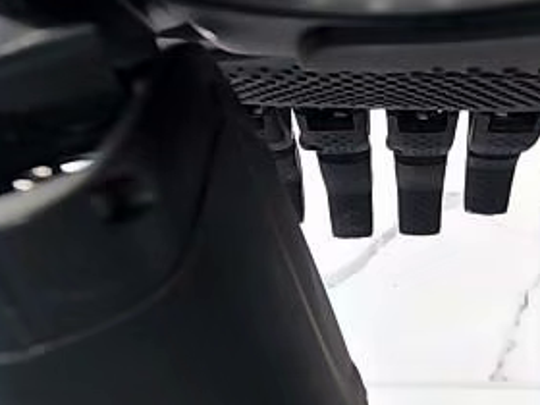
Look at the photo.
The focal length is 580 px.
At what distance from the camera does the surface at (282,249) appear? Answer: Its depth is about 0.068 m.
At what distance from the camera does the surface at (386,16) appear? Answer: Its depth is about 0.057 m.
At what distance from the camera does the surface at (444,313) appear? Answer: Its depth is about 0.532 m.
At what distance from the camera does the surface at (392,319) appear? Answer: Its depth is about 0.549 m.
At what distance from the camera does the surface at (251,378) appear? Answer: Its depth is about 0.065 m.
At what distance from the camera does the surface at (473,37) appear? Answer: Its depth is about 0.059 m.
